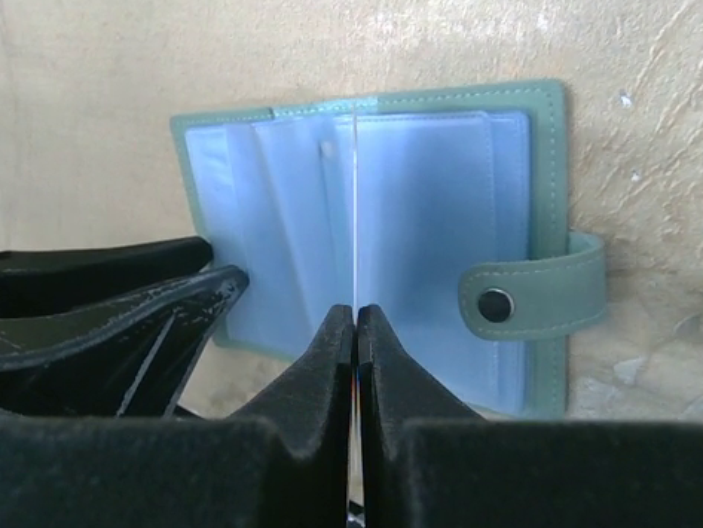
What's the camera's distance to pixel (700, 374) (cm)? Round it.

around 15 cm

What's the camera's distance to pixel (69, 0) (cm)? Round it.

around 27 cm

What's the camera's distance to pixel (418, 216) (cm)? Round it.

around 19 cm

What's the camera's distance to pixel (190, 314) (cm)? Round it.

around 22 cm

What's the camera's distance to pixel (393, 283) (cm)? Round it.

around 20 cm

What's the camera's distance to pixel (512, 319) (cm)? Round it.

around 16 cm

